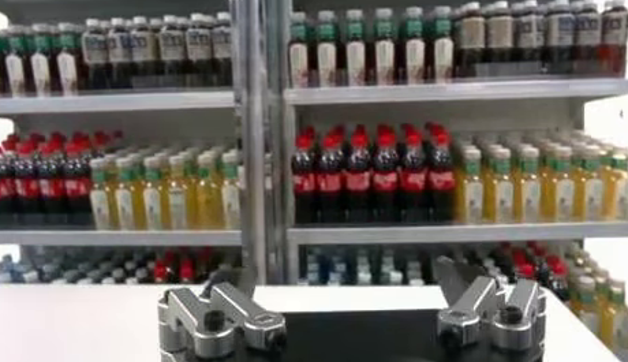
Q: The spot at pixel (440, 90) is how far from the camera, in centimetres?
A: approx. 109.8 centimetres
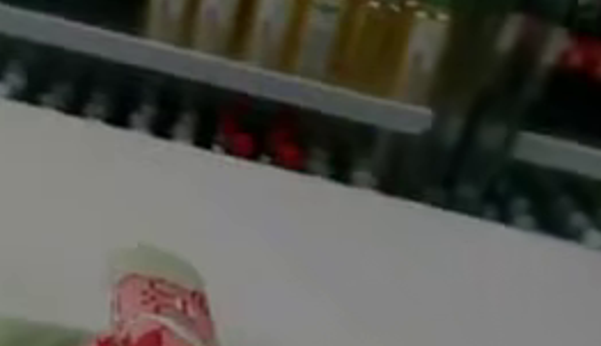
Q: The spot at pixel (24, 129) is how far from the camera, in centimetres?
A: approx. 53.0 centimetres
